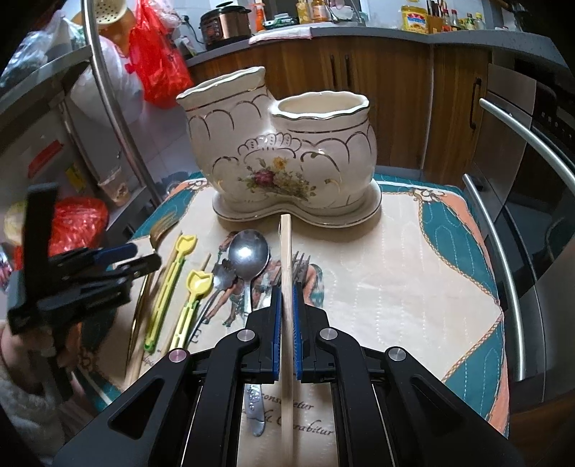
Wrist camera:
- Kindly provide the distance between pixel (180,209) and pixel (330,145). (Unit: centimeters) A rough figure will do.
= 23
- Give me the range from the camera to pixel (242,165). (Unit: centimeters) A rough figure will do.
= 17
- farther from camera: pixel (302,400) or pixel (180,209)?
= pixel (180,209)
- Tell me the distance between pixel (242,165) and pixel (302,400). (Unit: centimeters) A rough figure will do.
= 18
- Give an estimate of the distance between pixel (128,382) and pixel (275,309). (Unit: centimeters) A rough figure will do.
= 17
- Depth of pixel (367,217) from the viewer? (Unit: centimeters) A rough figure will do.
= 19
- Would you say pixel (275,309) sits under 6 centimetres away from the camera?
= Nope
